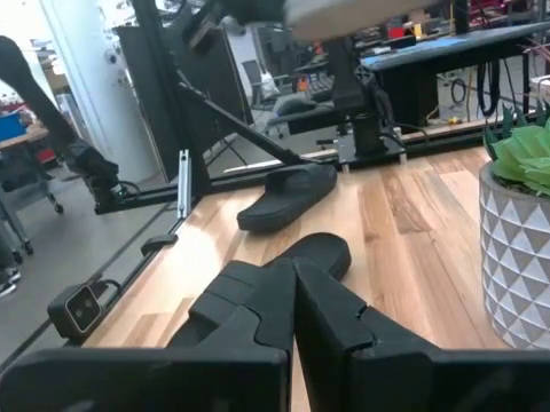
Question: which is nearer, point (360, 226) or point (26, 317)
Reply in plain English.
Answer: Depth-wise, of point (360, 226) and point (26, 317), the nearer is point (360, 226).

Question: Is point (355, 227) nearer the camera than point (20, 17) is? (yes/no)
Answer: yes

Question: Taking depth into account, what's the distance between point (20, 17) and point (360, 226)? Answer in cm. A rough figure will do. Reply in plain English.
Answer: The distance separating point (20, 17) and point (360, 226) is roughly 452 cm.

Question: Depth ordering question: point (86, 321) in front of point (360, 103) relative to the camera? (yes/no)
Answer: yes

Question: Please give distance of point (5, 182) from point (26, 317). Answer in cm. A rough figure will do. Reply in plain English.
Answer: Between point (5, 182) and point (26, 317), the distance is 177 cm.

Question: Next, the distance between point (360, 103) and point (86, 321). Answer in cm. A rough figure will do. Reply in plain English.
Answer: The segment joining point (360, 103) and point (86, 321) has a length of 55 cm.

Question: What's the distance to point (5, 182) from the camera position? Answer in cm. A rough figure will do. Reply in plain English.
Answer: As far as I can tell, point (5, 182) is 333 cm from the camera.

